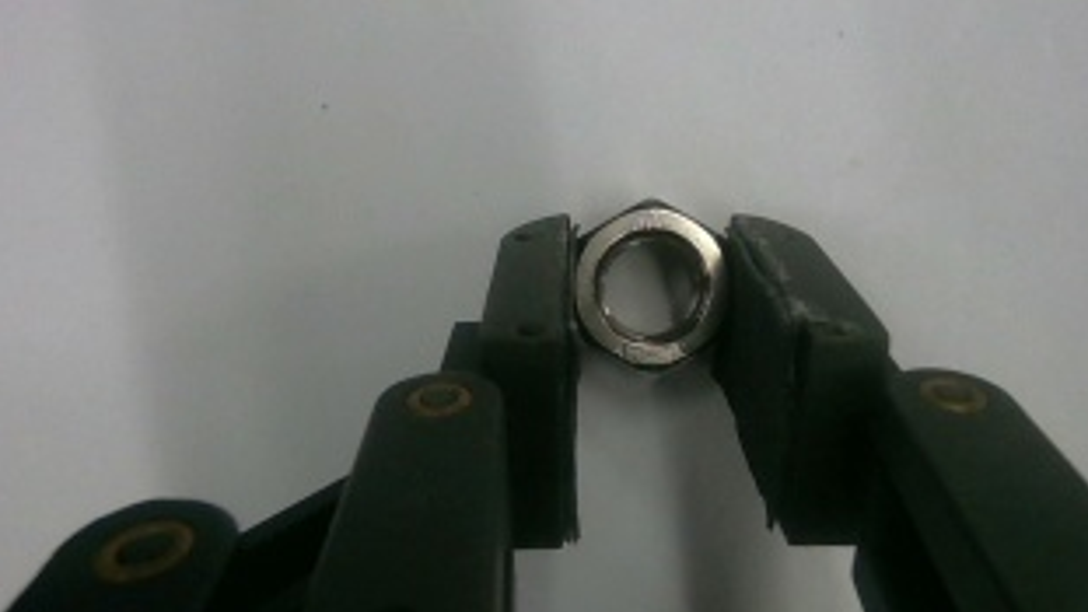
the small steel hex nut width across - 1.9 centimeters.
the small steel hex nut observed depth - 9.3 centimeters.
